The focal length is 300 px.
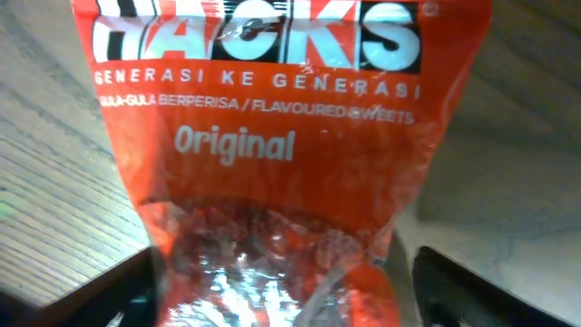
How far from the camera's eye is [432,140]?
0.076m

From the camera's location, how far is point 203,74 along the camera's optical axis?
0.244 feet

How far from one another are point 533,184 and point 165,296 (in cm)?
12.5

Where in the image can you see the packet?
(263, 136)

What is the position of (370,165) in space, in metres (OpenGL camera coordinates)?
(0.021, -0.001, -0.073)

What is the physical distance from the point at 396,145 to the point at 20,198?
0.521 ft

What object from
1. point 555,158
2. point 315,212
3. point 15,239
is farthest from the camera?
point 15,239

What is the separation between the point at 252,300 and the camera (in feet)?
0.253

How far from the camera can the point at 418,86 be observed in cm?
7.3

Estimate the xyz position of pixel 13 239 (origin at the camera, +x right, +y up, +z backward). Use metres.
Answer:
(-0.131, -0.037, -0.140)

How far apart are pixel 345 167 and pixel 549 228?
0.297 feet

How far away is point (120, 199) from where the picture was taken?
0.124 m

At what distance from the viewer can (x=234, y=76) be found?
7.4cm

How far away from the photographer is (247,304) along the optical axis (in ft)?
0.253

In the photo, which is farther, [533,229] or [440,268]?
[533,229]

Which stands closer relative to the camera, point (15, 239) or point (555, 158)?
point (555, 158)

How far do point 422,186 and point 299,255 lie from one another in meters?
0.057

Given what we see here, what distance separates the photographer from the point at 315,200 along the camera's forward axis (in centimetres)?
7.2
